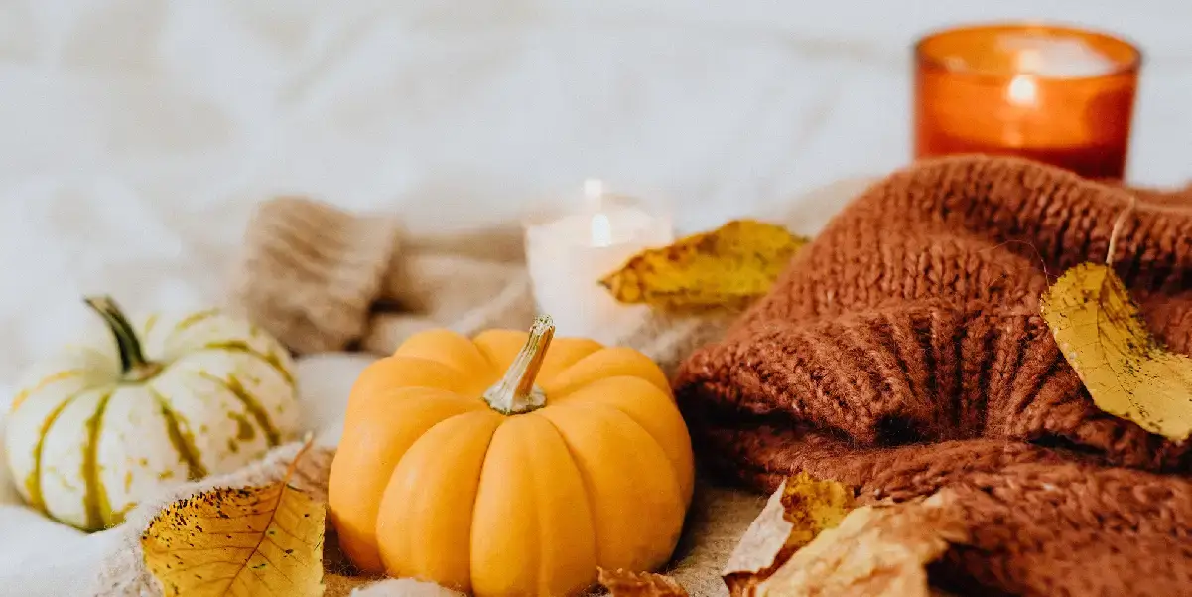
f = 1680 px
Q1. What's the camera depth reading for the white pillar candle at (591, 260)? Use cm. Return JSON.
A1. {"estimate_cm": 57.7}

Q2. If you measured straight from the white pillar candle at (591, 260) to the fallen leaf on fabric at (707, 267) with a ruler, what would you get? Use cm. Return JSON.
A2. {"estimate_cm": 4.1}

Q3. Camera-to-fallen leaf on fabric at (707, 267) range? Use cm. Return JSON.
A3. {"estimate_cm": 56.8}

